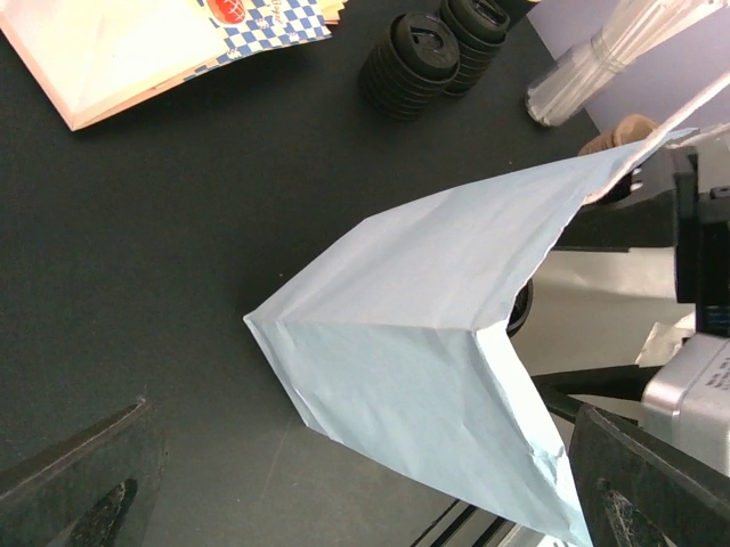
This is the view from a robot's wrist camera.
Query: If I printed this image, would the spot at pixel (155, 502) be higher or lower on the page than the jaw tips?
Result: lower
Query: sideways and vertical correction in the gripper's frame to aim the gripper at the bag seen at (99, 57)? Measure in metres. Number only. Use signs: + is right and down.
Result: -0.228, -0.077
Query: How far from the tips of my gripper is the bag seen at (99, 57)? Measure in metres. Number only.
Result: 0.414
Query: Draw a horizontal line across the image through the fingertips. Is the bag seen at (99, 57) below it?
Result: no
